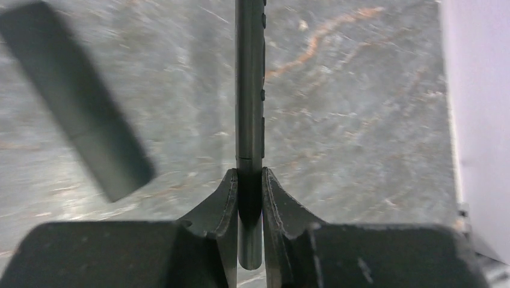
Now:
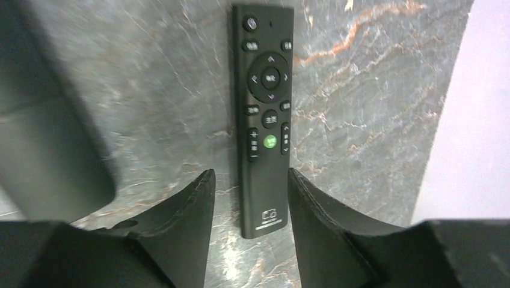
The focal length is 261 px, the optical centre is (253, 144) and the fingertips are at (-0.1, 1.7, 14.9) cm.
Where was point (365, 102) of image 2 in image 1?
[347, 94]
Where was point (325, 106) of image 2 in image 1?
[306, 102]
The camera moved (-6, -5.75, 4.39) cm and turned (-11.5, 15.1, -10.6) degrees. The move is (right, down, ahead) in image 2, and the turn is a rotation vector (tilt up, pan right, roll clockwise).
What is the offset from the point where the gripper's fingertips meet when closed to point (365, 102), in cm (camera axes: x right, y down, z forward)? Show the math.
Same point in image 1: (347, 94)
Lens distortion: small
Without the rotation = (347, 94) rotated by (11.5, -15.1, 10.6) degrees = (290, 54)
Parallax in x = 290 − 365 = -75 px
Pixels from centre = 290 − 253 = 37 px
Depth = (focal length × move right − pixels from centre × move ahead) ÷ parallax = (261 × (-6) − 37 × 4.39) ÷ (-75) = (-1566 − 162.43) ÷ (-75) = -1728.43 ÷ (-75) = 23.0 cm
Right of the camera = (x − centre x) × depth ÷ focal length = (365 − 253) × 23.0 ÷ 261 = 9.9 cm
Down from the camera = (y − centre y) × depth ÷ focal length = (102 − 144) × 23.0 ÷ 261 = -3.7 cm
From the fingertips = (right, down, depth) − fingertips = (9.9, -3.7, 23.0) − (-0.1, 1.7, 14.9) = (10.0, -5.4, 8.1) cm
Is that point where the fingertips would close? no
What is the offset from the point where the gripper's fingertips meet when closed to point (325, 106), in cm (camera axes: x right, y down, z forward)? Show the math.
Same point in image 1: (306, 102)
Lens distortion: small
Without the rotation = (306, 102) rotated by (11.5, -15.1, 10.6) degrees = (250, 52)
Parallax in x = 250 − 325 = -75 px
Pixels from centre = 250 − 253 = -3 px
Depth = (focal length × move right − pixels from centre × move ahead) ÷ parallax = (261 × (-6) − (-3) × 4.39) ÷ (-75) = (-1566 − (-13.17)) ÷ (-75) = -1552.83 ÷ (-75) = 20.7 cm
Right of the camera = (x − centre x) × depth ÷ focal length = (325 − 253) × 20.7 ÷ 261 = 5.7 cm
Down from the camera = (y − centre y) × depth ÷ focal length = (106 − 144) × 20.7 ÷ 261 = -3.0 cm
From the fingertips = (right, down, depth) − fingertips = (5.7, -3.0, 20.7) − (-0.1, 1.7, 14.9) = (5.8, -4.7, 5.8) cm
Is that point where the fingertips would close? no
